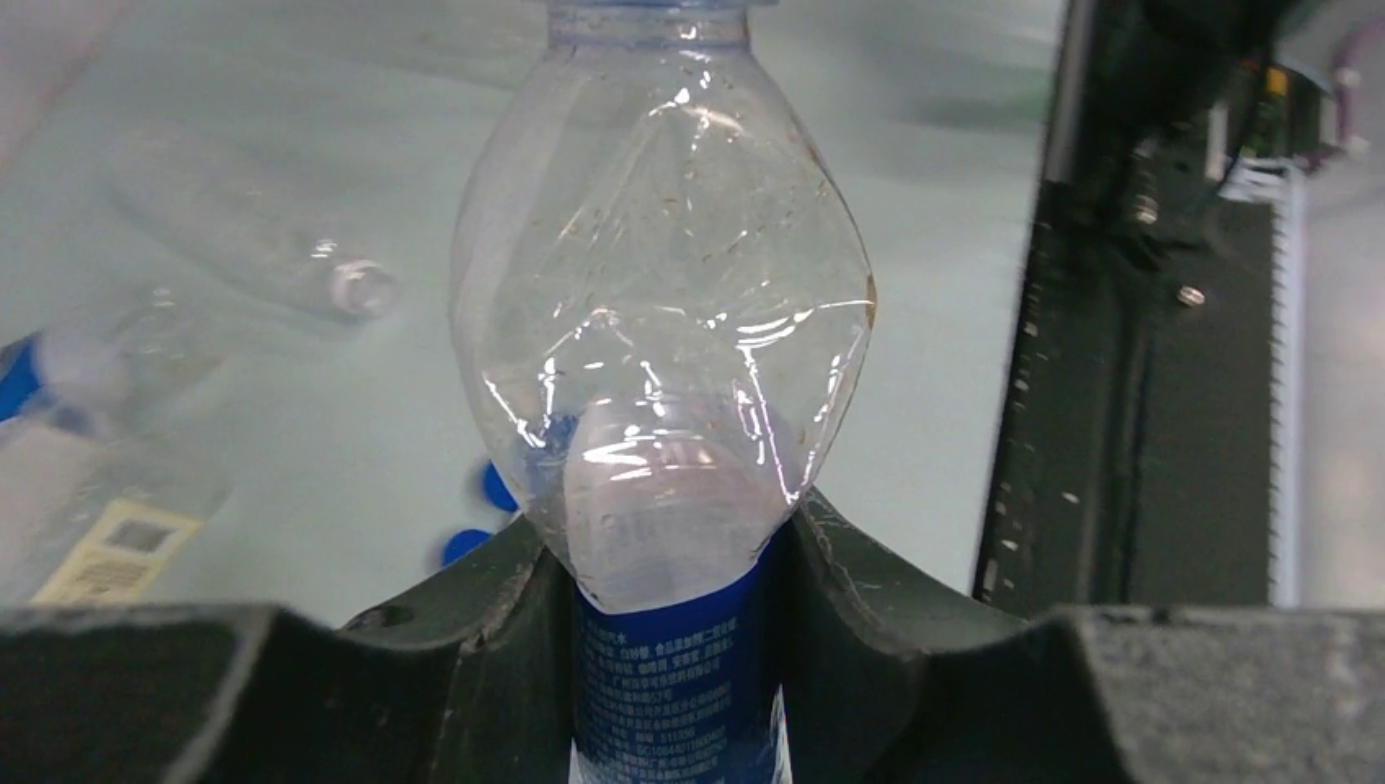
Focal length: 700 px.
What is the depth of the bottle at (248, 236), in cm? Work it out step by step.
Physical span: about 7.7 cm
Opposite edges: (222, 278), (283, 183)
Apparent span = sqrt((283 - 222)^2 + (278 - 183)^2) = 113 px
Distance from the camera = focal length * physical span / apparent span = 700 * 7.7 / 113 = 47.7 cm
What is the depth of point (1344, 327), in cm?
35.3
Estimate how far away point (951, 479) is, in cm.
34.9
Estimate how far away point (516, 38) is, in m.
0.498
